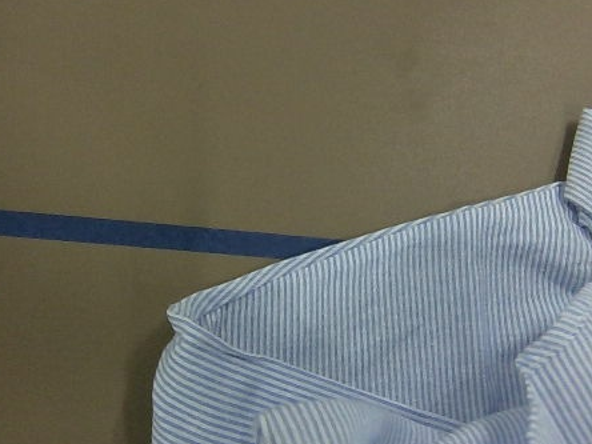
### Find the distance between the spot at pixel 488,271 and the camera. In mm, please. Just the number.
247

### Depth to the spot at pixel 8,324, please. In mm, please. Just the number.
218

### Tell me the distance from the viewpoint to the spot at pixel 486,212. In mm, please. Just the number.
250

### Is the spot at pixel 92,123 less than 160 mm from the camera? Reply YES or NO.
NO

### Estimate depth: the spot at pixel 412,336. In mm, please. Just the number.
238

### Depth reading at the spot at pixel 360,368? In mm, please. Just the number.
231

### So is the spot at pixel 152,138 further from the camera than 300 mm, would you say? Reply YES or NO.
NO

